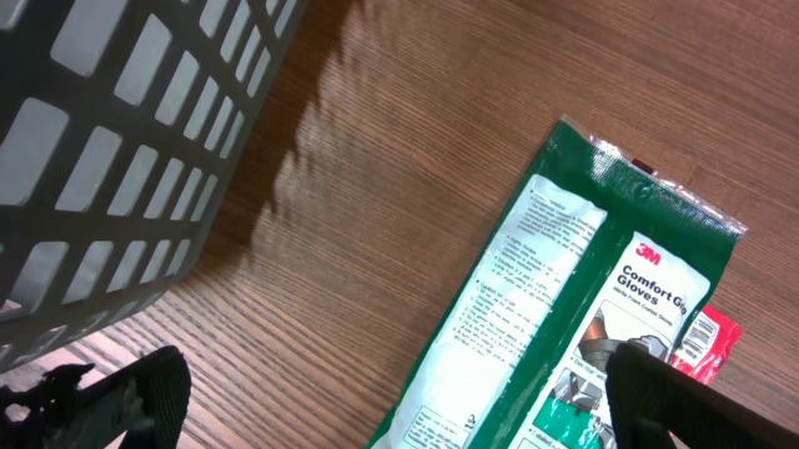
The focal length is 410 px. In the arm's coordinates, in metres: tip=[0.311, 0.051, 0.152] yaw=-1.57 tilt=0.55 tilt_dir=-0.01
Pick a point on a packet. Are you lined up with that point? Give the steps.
Packet: pixel (597, 268)
Spot straight below the gripper: (397, 301)
Offset right in the picture: about 0.121 m
Offset up in the picture: about 0.022 m
Picture right, in the arm's axes = (cos(yaw), sin(yaw)) = (cos(-1.57), sin(-1.57)) = (0.001, -1.000)
Picture up, in the arm's axes = (-sin(yaw), cos(yaw)) = (1.000, 0.001)
Move = offset right * picture right + offset up * picture up = 0.121 * (0.001, -1.000) + 0.022 * (1.000, 0.001) = (0.022, -0.121) m
Target = tip + move = (0.311, 0.051) + (0.022, -0.121) = (0.333, -0.070) m
Distance to move = sqrt(0.022^2 + (-0.121)^2) = 0.123 m
Lined up (within 0.02 m)? 0.123 >= 0.02, so no
